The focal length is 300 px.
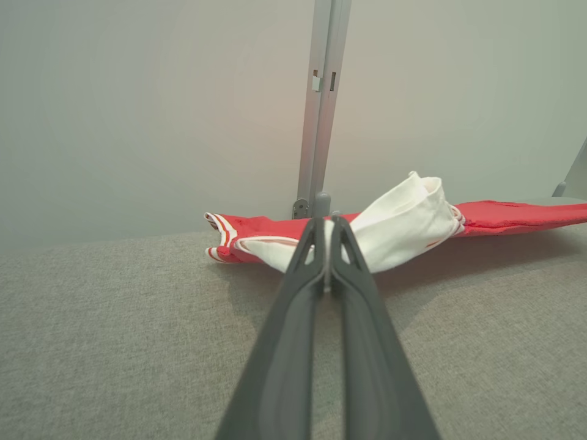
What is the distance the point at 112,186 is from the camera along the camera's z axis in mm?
541

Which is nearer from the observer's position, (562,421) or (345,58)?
(562,421)

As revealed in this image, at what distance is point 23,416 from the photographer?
148mm

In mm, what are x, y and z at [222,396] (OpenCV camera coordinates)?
(-37, 93, 161)

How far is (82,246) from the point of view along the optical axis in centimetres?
27.9

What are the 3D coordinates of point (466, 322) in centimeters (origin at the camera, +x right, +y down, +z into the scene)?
(12.8, 7.6, 21.0)

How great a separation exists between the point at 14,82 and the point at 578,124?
139.0 cm

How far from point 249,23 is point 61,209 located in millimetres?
452

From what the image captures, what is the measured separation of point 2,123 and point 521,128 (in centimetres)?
115.0

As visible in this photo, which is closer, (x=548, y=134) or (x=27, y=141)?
(x=27, y=141)

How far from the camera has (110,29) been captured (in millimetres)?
430

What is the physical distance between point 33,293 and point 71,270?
0.031m

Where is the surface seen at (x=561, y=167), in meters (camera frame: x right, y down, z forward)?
(0.936, -0.182, 0.937)

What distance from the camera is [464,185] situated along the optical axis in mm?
832

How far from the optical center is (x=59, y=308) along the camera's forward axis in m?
0.207

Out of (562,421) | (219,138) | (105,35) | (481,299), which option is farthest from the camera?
(219,138)

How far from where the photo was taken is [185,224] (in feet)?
2.033

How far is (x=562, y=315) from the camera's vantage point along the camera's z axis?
0.220 metres

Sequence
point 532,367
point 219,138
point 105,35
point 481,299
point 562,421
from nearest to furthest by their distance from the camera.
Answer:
point 562,421 < point 532,367 < point 481,299 < point 105,35 < point 219,138

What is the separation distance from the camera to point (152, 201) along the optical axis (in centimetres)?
57.7

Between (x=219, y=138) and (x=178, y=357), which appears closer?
(x=178, y=357)

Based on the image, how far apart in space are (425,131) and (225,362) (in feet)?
2.295

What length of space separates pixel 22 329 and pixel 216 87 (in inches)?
17.17
